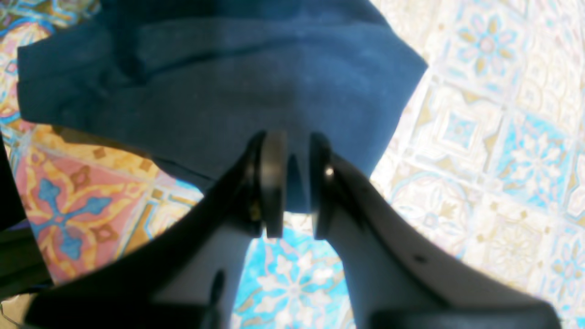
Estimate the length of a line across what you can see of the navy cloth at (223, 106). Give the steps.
Physical size ≈ 29.7 cm
Endpoints: (20, 106), (404, 106)
Size in pixels = 404 − 20 = 384 px
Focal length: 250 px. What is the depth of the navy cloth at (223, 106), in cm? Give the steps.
Depth = focal length × physical size / size in pixels = 250 × 29.7 / 384 = 19.3 cm
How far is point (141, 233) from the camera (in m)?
0.19
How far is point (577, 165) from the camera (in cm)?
24.5
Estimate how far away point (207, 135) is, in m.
0.18
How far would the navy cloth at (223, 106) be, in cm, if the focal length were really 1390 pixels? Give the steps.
Depth = focal length × physical size / size in pixels = 1390 × 29.7 / 384 = 107.5 cm
